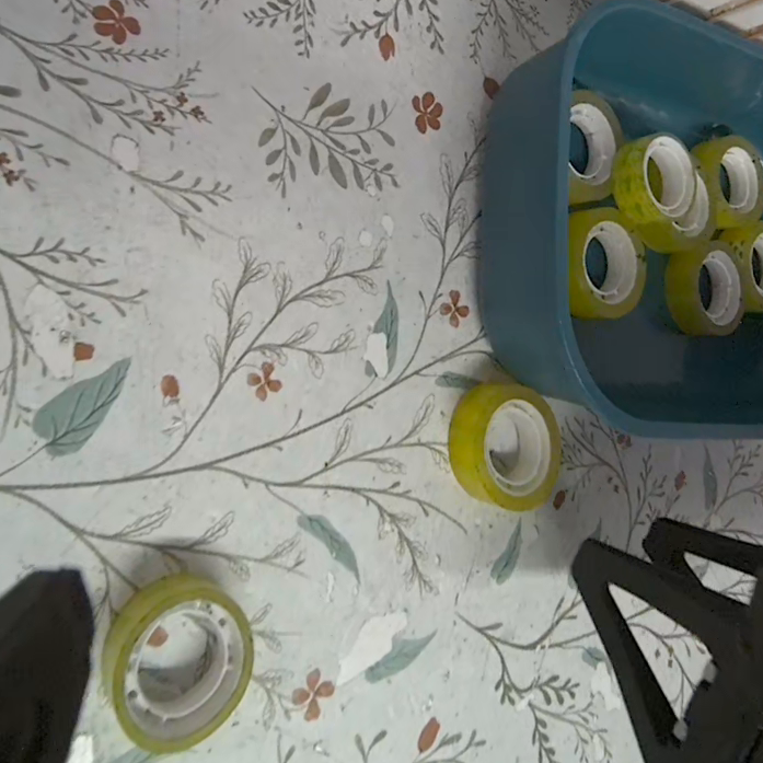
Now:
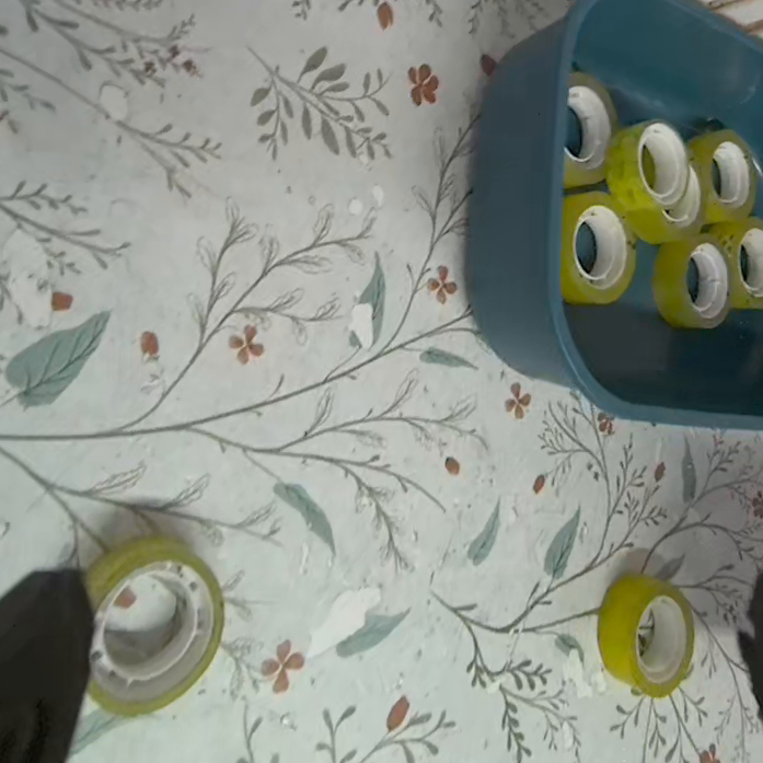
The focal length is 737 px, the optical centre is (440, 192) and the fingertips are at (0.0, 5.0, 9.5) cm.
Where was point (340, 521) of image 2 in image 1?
[363, 549]
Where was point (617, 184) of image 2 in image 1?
[625, 198]
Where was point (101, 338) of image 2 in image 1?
[123, 385]
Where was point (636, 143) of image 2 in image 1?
[642, 157]
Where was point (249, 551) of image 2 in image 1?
[275, 583]
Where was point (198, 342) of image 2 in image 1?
[217, 381]
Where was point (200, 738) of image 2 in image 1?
out of view
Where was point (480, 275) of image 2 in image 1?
[491, 297]
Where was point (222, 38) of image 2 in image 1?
[228, 83]
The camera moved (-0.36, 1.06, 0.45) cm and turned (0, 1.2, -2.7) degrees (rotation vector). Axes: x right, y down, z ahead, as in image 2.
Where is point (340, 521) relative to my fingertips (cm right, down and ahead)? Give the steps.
In image 1: (363, 549)
Lens distortion: small, but non-square pixels can throw off triangulation
Depth ≈ 27.5 cm
Right of the camera ≈ -3.7 cm
Down from the camera ≈ 11.5 cm
Offset = (right, down, depth) - fingertips = (-3.7, 11.5, 27.5) - (0.0, 5.0, 9.5) = (-3.7, 6.5, 18.0) cm
Would the fingertips close on that exact spot? no
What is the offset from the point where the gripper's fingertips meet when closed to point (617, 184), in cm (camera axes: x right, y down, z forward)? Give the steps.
In image 1: (625, 198)
Lens distortion: small
Without the rotation = (625, 198) rotated by (0, -1.2, 2.7) degrees = (608, 206)
Parallax in y = 206 - 184 = 22 px
Pixels from centre = 206 - 192 = 14 px
Depth = (focal length × move down - pixels from centre × move ahead) / parallax = (737 × 1.06 - 14 × 0.45) / 22 = (781.22 - 6.3) / 22 = 774.92 / 22 = 35.2 cm
Right of the camera = (x - centre x) × depth / focal length = (617 - 440) × 35.2 / 737 = 8.5 cm
Down from the camera = (y - centre y) × depth / focal length = (184 - 192) × 35.2 / 737 = -0.4 cm
Offset = (right, down, depth) - fingertips = (8.5, -0.4, 35.2) - (0.0, 5.0, 9.5) = (8.5, -5.4, 25.7) cm
Would the fingertips close on that exact spot? no
